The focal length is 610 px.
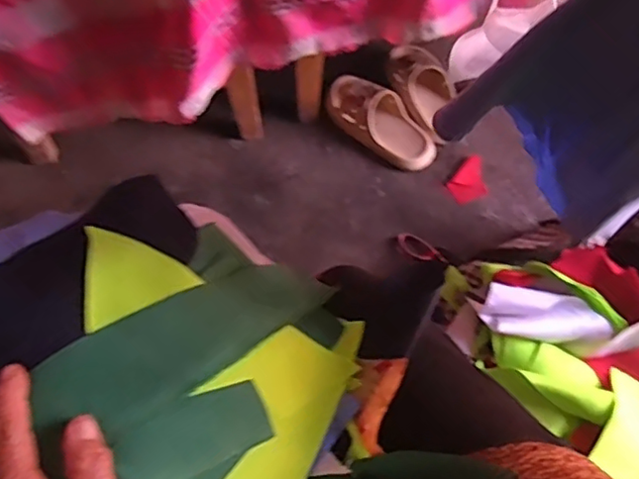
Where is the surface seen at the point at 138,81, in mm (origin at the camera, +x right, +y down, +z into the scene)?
(-249, -218, 853)

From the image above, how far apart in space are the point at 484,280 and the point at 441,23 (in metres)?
0.342

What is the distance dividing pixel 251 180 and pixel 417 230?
290 millimetres

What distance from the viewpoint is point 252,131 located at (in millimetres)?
1023

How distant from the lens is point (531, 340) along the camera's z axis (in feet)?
2.441

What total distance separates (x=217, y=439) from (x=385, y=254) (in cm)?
60.6

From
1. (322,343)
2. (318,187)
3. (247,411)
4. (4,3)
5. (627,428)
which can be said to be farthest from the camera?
(318,187)

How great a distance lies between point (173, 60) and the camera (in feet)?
2.645

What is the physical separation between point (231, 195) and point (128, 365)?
0.661 metres

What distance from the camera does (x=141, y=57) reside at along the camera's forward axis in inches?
32.38

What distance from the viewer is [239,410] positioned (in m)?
0.383

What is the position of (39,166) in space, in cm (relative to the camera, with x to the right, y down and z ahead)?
(-46.4, -12.1, 103.6)

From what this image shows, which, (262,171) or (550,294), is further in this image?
(262,171)

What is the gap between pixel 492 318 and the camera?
2.475 feet

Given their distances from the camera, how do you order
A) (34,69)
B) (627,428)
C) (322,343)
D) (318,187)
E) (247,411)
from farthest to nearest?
(318,187) > (34,69) > (627,428) > (322,343) > (247,411)

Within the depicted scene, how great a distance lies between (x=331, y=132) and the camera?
1074 millimetres

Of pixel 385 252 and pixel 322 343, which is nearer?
pixel 322 343

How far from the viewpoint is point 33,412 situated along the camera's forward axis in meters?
0.348

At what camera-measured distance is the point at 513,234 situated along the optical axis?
3.113ft

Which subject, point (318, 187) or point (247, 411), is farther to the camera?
point (318, 187)

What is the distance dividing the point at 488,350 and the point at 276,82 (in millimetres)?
578

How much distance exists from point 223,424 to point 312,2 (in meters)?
0.513

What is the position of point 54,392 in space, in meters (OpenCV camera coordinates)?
(-0.151, 0.088, 0.357)
